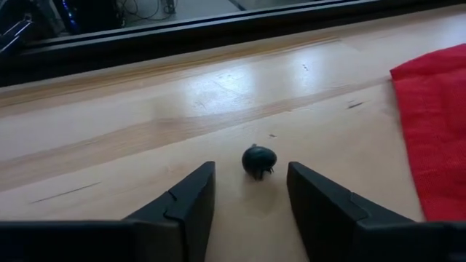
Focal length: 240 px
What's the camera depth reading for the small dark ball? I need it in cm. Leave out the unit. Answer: 10.8
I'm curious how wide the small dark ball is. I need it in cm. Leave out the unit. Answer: 1.6
